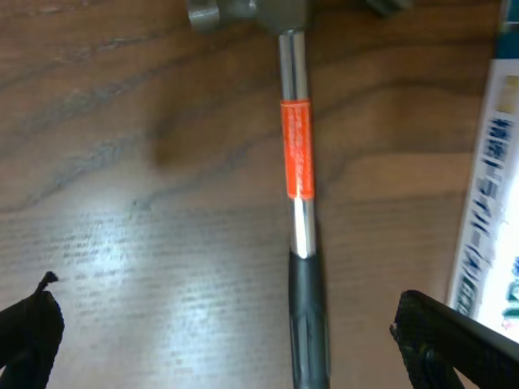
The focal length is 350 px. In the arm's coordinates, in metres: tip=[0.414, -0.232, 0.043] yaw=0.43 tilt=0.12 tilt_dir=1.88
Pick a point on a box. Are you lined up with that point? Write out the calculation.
Box: pixel (513, 280)
Spot straight below the gripper: (223, 237)
Gap right in the picture ≈ 0.104 m
Gap up in the picture ≈ -0.006 m
Picture right, in the arm's axes = (cos(yaw), sin(yaw)) = (cos(0.43), sin(0.43)) = (0.909, 0.417)
Picture up, in the arm's axes = (-sin(yaw), cos(yaw)) = (-0.417, 0.909)
Move = gap right × picture right + gap up × picture up = 0.104 × (0.909, 0.417) + (-0.006) × (-0.417, 0.909) = (0.097, 0.038) m
Target = tip + move = (0.414, -0.232) + (0.097, 0.038) = (0.511, -0.194) m
Distance to move = √(0.097² + 0.038²) = 0.104 m
Lined up (within 0.02 m)? 0.104 ≥ 0.02, so no
